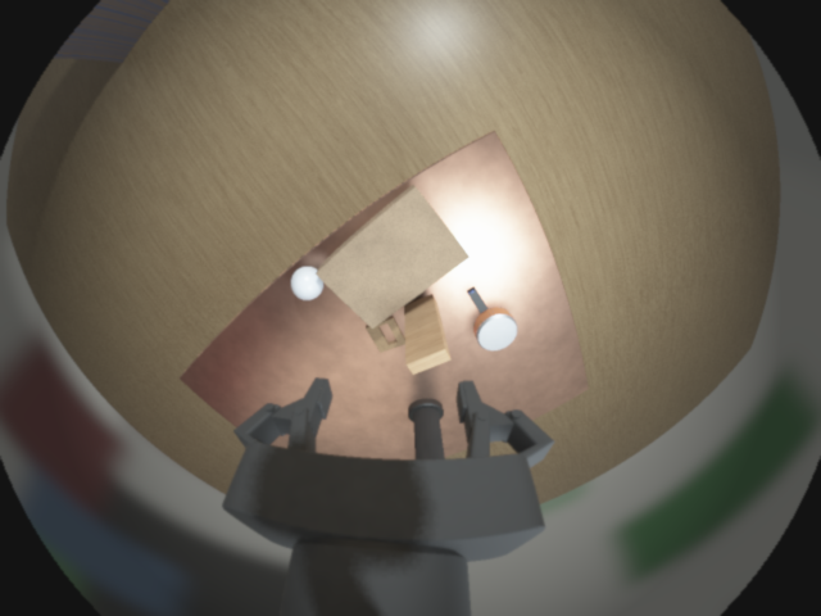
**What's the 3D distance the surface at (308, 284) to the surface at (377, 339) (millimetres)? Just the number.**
179

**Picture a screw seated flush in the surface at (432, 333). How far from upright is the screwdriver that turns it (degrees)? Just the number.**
89

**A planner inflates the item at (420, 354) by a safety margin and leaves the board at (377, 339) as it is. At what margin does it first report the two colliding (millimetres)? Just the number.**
27

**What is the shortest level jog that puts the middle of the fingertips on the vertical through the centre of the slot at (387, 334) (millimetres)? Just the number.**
203

